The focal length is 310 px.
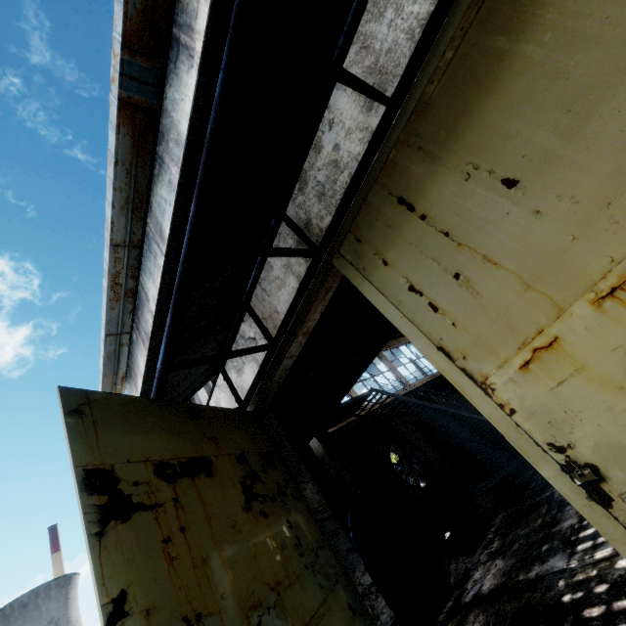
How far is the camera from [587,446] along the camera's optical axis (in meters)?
1.92

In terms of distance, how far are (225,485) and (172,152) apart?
5994 millimetres

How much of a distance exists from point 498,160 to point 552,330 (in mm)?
1171

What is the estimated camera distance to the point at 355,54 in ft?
9.42

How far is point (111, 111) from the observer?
6.30m

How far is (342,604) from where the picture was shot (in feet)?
10.7

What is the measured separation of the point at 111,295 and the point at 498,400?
9.36 metres

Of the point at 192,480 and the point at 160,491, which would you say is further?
the point at 192,480

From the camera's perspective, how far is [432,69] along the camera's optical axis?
2.36m

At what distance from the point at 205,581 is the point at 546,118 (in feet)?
12.4

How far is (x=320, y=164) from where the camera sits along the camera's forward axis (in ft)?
10.9

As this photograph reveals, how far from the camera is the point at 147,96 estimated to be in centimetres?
617

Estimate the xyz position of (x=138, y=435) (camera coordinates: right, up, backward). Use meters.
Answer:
(-1.49, -1.05, -2.67)

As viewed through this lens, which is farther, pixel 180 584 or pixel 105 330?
pixel 105 330

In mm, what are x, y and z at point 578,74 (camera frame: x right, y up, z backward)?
(1510, 1355, -1780)

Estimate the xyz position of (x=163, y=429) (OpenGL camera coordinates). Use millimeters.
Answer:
(-1412, -1106, -2963)

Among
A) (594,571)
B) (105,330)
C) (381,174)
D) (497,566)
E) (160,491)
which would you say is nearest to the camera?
(160,491)

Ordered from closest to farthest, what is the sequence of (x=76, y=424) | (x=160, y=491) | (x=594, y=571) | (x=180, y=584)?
(x=180, y=584) → (x=76, y=424) → (x=160, y=491) → (x=594, y=571)

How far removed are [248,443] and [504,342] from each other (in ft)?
10.5

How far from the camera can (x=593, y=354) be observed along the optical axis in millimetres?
1854

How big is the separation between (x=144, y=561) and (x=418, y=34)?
4222 millimetres

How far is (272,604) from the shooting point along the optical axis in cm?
254
